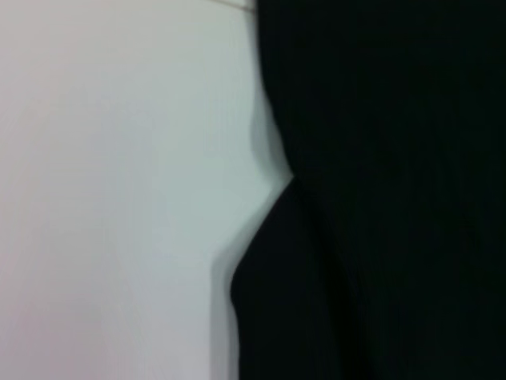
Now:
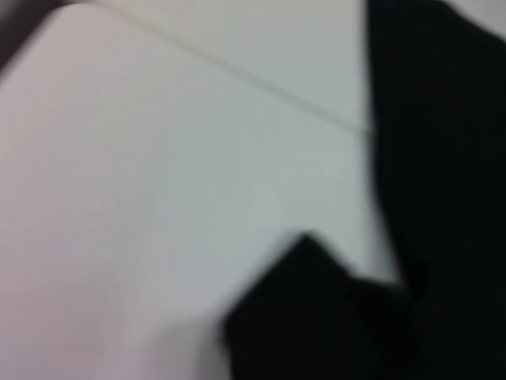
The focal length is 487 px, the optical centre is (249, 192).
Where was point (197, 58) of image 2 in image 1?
out of view
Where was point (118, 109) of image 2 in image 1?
out of view
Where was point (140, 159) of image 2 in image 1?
out of view
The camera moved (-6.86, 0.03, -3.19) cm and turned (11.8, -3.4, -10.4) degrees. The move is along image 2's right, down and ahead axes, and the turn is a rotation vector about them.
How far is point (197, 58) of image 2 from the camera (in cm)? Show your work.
Match in image 1: out of view, so can't triangulate
Estimated depth ≈ 34.0 cm
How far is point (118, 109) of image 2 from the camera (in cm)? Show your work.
Match in image 1: out of view, so can't triangulate
Estimated depth ≈ 28.5 cm
